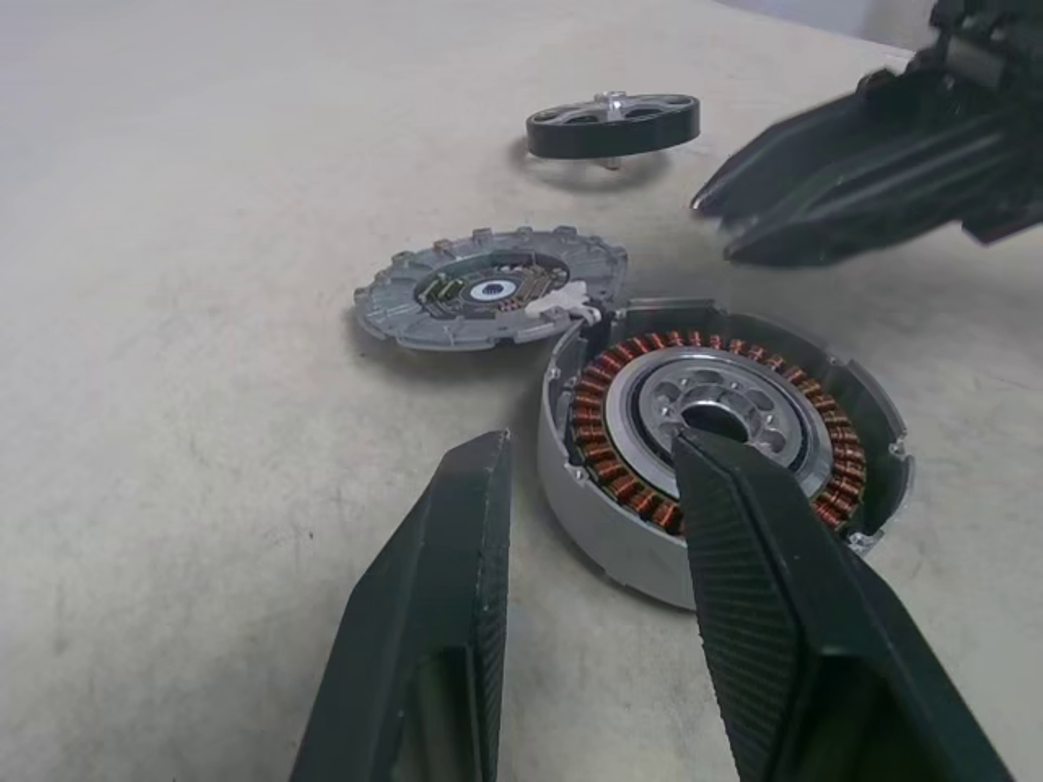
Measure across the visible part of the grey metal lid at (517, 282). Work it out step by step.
Real size ~ 7.3 cm
Opposite edges: (355, 309), (627, 265)
Apparent size = sqrt((627 - 355)**2 + (309 - 265)**2) = 276 px
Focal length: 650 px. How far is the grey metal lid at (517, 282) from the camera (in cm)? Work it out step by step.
Depth = focal length * real size / apparent size = 650 * 7.3 / 276 = 17.2 cm
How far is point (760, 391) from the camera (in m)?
0.14
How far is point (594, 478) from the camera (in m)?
0.12
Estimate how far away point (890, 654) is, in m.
0.06
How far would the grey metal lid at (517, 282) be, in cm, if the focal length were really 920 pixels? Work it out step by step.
Depth = focal length * real size / apparent size = 920 * 7.3 / 276 = 24.3 cm
